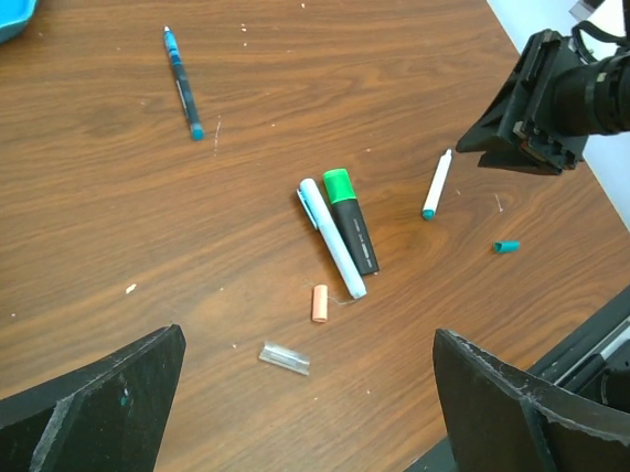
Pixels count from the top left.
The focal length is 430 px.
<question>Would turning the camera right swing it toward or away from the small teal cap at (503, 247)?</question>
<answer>toward</answer>
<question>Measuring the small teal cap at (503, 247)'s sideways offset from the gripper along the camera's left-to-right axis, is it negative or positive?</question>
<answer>positive</answer>
